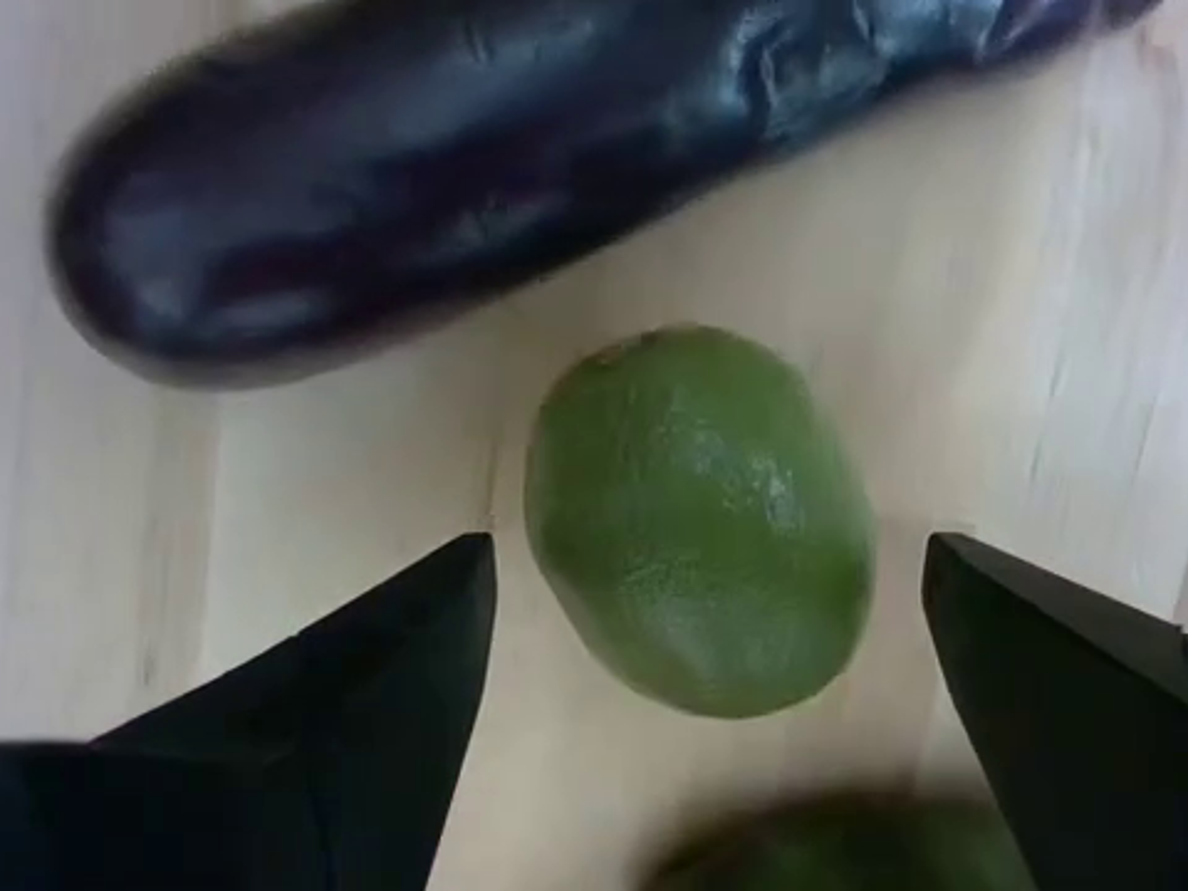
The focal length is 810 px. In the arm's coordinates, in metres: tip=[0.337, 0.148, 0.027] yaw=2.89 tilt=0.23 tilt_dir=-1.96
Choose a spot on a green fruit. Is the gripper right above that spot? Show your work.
Green fruit: at (701, 523)
Going straight down, the gripper lands at: (734, 577)
Error right in the image ≈ -0.005 m
Error up in the image ≈ 0.010 m
Image right, in the arm's axes = (cos(yaw), sin(yaw)) = (cos(2.89), sin(2.89)) = (-0.969, 0.249)
Image up, in the arm's axes = (-sin(yaw), cos(yaw)) = (-0.249, -0.969)
Move = error right * image right + error up * image up = -0.005 * (-0.969, 0.249) + 0.010 * (-0.249, -0.969) = (0.002, -0.011) m
Goal = tip + move = (0.337, 0.148) + (0.002, -0.011) = (0.339, 0.137) m
Distance to move = sqrt(0.002^2 + (-0.011)^2) = 0.011 m
Lined up (within 0.02 m)? 0.011 < 0.02, so yes
